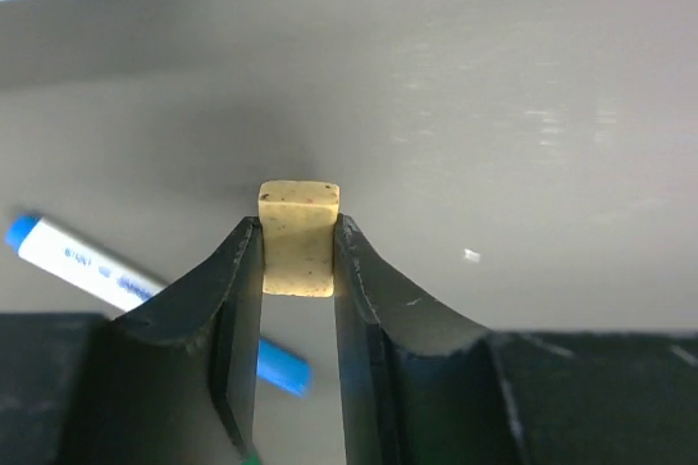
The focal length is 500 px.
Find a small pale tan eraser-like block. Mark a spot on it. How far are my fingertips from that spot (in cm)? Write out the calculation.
Where the fingertips would meet: at (297, 230), depth ≈ 14.9 cm
Small pale tan eraser-like block: at (299, 206), depth ≈ 13.4 cm
Forward = object depth - fingertip depth = 13.4 - 14.9 = -1.5 cm
Right of the fingertips ≈ 0.0 cm
Down from the fingertips ≈ -0.8 cm
Distance = √(forward² + right² + down²) = √((-1.5)² + 0.0² + (-0.8)²) = 1.7 cm
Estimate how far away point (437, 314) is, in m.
0.079
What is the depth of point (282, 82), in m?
0.149
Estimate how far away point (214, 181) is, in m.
0.166
